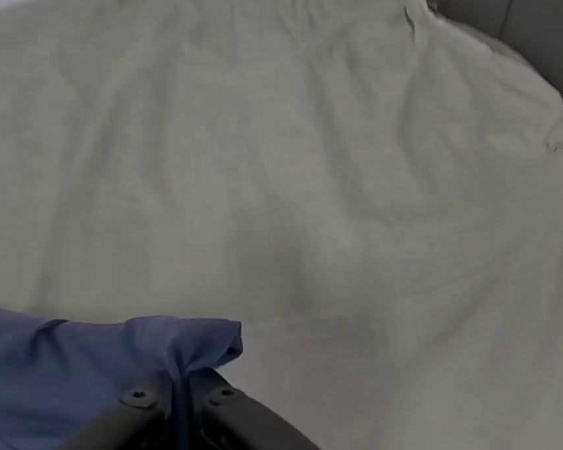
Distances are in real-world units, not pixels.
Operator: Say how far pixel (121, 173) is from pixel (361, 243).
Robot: 18.3 centimeters.
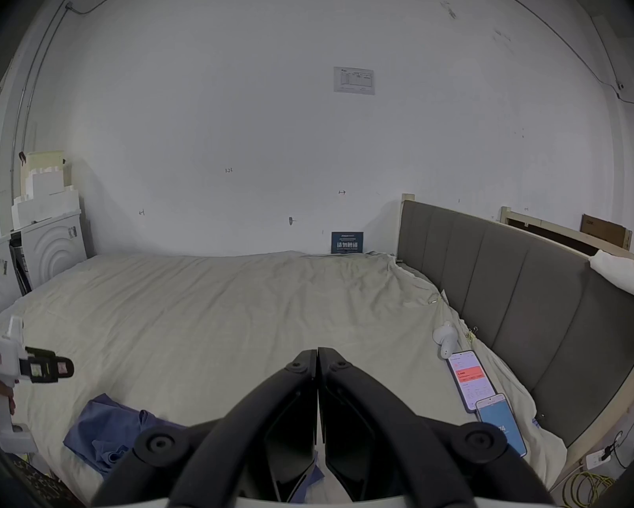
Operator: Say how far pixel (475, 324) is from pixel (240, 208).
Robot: 115.3 centimeters.
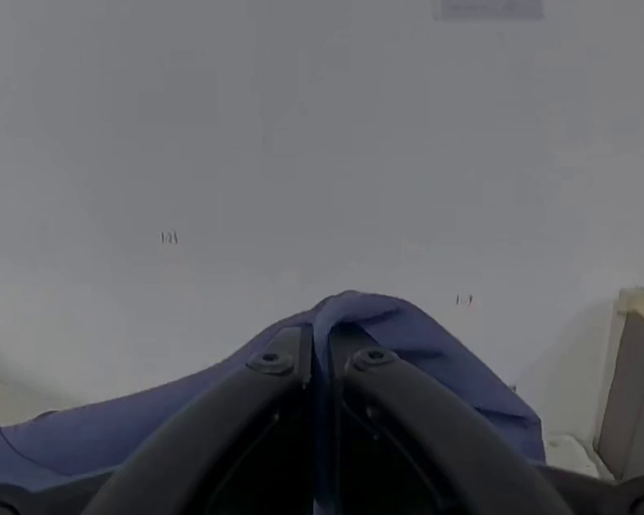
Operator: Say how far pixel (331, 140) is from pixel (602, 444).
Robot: 83.0 centimeters.
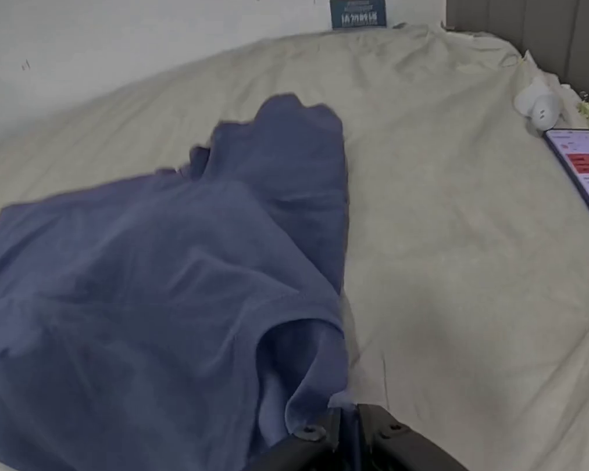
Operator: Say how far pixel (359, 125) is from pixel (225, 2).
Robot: 88.0 centimeters.
